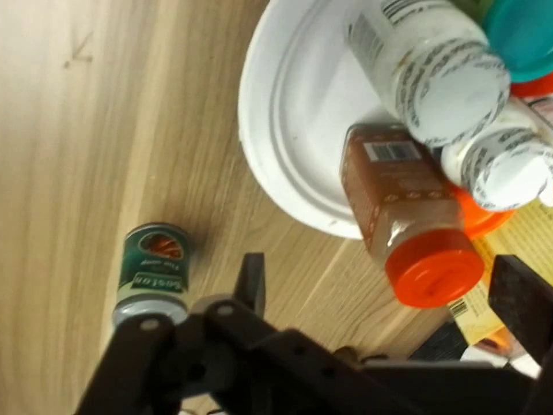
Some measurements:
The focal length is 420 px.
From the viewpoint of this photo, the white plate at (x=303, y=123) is 24.8 cm away.
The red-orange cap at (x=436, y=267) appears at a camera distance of 18.6 cm.
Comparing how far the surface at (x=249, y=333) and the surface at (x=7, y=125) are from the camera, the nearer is the surface at (x=249, y=333).
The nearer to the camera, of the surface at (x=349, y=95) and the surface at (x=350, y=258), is the surface at (x=349, y=95).
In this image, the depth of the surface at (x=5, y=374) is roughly 39.9 cm.
